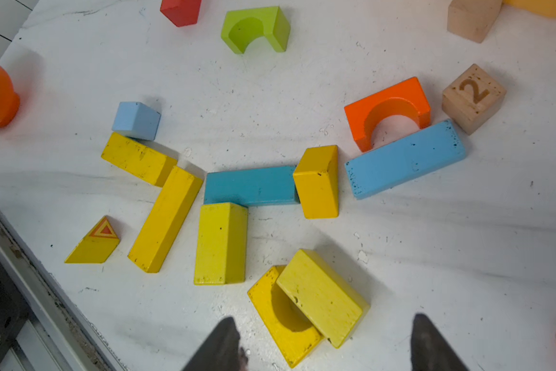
**If I rotate the picture 90 degrees clockwise, is the gripper above or below the light blue bar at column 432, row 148?**
above

**Suppose the orange arch and a cup placed at the exact middle of the image trade positions. Which way does the cup travel, left or right?**
right

**Seen from the wrist camera, should the robot steer its gripper right or left to approach the light blue bar?**
right

**If the image gets a direction arrow showing which way the orange arch must move to reach the gripper, does it point left or right?**
left

